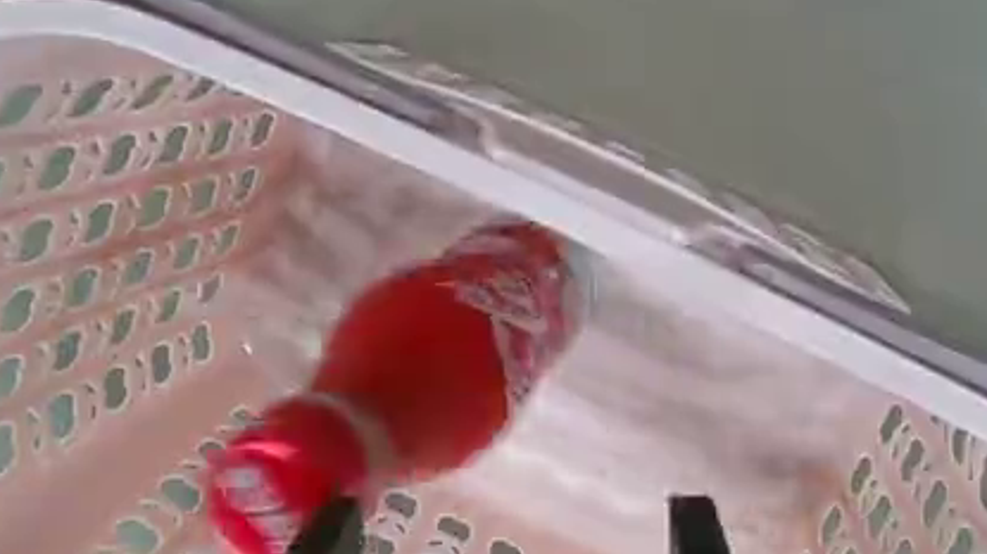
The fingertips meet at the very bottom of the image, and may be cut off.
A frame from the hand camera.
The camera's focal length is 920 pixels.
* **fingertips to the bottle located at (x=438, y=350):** 0.074 m
